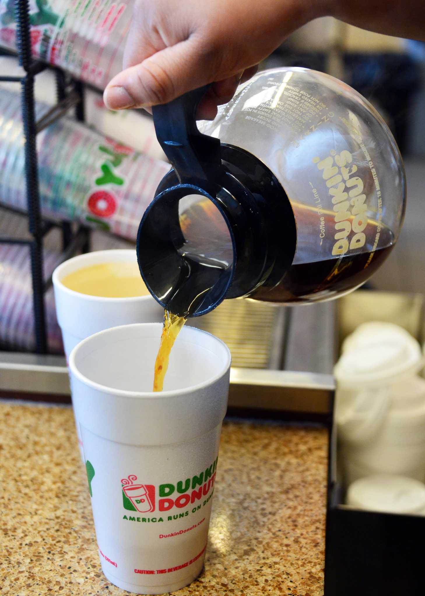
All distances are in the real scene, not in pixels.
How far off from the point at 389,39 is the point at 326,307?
274 centimetres

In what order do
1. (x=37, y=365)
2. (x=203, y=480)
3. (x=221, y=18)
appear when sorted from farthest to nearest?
(x=37, y=365) > (x=203, y=480) > (x=221, y=18)

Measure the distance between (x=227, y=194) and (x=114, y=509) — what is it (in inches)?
10.1

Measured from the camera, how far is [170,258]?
1.77 ft

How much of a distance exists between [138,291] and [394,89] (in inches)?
108

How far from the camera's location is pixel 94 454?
18.8 inches

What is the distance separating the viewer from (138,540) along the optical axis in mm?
495

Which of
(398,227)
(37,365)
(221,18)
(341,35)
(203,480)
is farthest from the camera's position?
(341,35)

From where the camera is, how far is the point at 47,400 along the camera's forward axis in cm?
80

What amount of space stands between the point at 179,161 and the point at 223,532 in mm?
358

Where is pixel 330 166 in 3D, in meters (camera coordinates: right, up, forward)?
(0.10, 0.11, 0.53)

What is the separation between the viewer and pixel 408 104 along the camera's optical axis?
3627 mm

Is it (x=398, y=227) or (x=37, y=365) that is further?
(x=37, y=365)

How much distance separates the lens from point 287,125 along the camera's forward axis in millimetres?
535

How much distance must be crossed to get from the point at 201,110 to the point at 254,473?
40cm

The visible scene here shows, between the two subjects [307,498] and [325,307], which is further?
[325,307]

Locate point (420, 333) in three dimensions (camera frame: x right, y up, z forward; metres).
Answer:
(0.42, -0.07, 1.27)

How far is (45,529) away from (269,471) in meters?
0.25

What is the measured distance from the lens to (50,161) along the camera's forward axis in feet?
2.70

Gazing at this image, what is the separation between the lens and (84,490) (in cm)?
65

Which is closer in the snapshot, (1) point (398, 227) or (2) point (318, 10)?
(2) point (318, 10)

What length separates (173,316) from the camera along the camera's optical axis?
1.69 ft

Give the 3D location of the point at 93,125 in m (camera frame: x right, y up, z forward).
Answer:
(-0.18, 0.26, 0.93)
